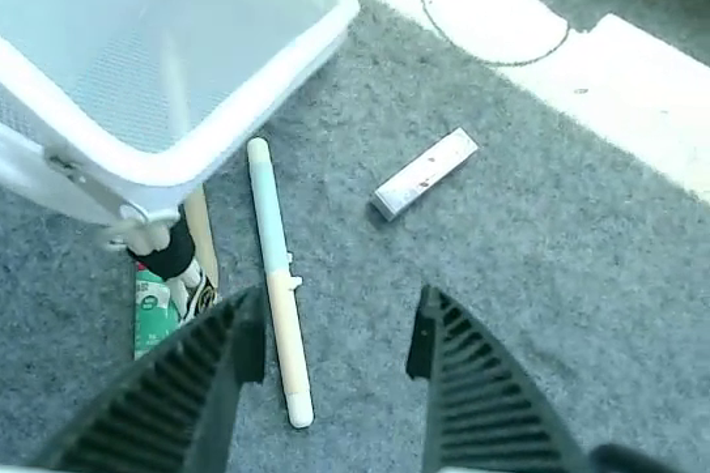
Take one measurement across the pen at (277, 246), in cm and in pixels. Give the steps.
Actual size ≈ 14.0 cm
Edges: (261, 139), (306, 426)
Size in the image = √((306 − 261)² + (426 − 139)²) = 291 px
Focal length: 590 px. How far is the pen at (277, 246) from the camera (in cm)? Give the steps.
Depth = focal length × actual size ÷ size in the image = 590 × 14.0 ÷ 291 = 28.4 cm
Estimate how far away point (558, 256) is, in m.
0.309
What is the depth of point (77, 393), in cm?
26.5
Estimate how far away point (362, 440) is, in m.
0.271
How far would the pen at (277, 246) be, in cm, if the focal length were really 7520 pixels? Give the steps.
Depth = focal length × actual size ÷ size in the image = 7520 × 14.0 ÷ 291 = 361.8 cm
